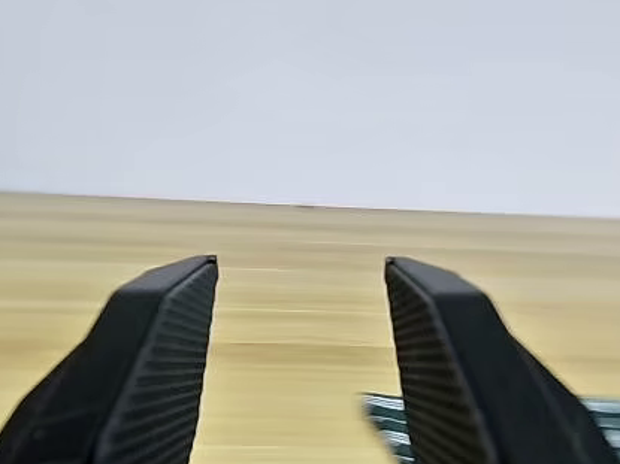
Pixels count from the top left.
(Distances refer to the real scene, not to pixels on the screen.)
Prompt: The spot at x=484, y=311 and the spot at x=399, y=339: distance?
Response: 0.023 metres.

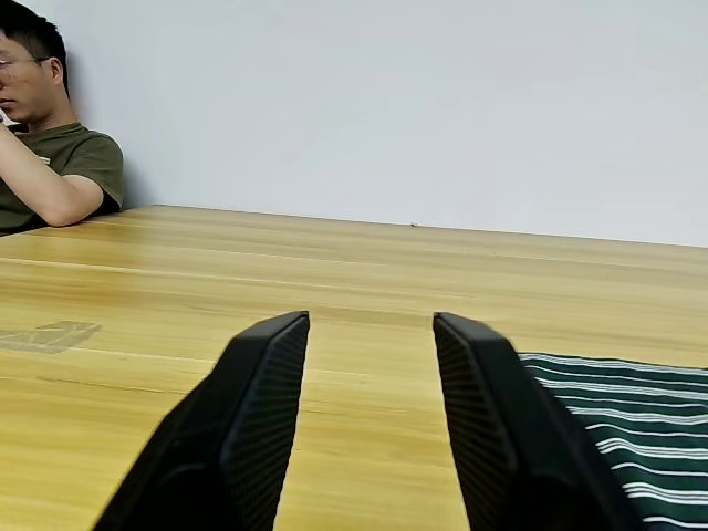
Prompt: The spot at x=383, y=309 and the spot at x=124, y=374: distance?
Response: 0.251 metres.

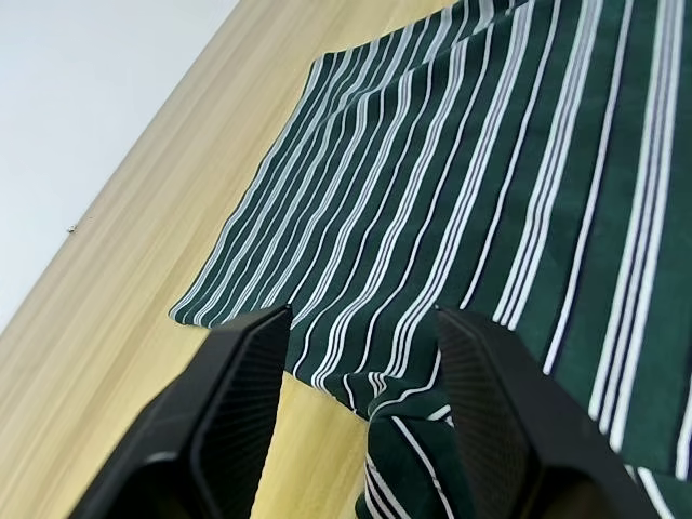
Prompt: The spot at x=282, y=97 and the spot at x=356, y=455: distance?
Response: 0.373 metres.

